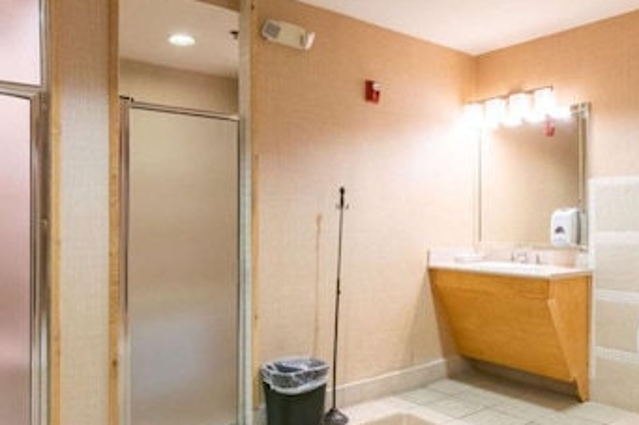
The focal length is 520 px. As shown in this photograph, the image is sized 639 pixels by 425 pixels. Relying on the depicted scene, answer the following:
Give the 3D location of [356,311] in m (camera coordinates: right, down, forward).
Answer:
(0.27, 0.70, 3.61)

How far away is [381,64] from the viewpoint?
3751 millimetres

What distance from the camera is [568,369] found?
3433mm

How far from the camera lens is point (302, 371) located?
3.06 meters

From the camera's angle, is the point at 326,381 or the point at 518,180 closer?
the point at 326,381

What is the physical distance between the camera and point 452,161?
422cm

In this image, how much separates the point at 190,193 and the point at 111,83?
2.33 feet

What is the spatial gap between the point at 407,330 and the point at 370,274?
1.92ft

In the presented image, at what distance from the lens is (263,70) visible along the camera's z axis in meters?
3.17

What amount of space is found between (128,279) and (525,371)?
295cm

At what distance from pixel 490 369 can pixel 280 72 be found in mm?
2892

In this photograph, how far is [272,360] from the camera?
3.20 metres

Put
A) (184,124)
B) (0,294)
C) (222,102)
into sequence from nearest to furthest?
(0,294) < (184,124) < (222,102)

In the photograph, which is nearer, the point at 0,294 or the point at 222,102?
the point at 0,294

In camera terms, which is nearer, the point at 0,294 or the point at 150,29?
the point at 0,294

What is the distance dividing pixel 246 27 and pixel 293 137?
0.71 meters

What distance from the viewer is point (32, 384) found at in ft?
7.98

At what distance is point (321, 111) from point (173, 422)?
209cm

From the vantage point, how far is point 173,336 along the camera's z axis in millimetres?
2907

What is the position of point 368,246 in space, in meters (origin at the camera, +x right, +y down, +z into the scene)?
(0.35, 0.25, 3.69)

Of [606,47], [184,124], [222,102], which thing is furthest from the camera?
[222,102]

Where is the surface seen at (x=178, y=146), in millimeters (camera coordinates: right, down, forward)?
(-791, -367, 2944)

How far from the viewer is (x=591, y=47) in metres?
3.64
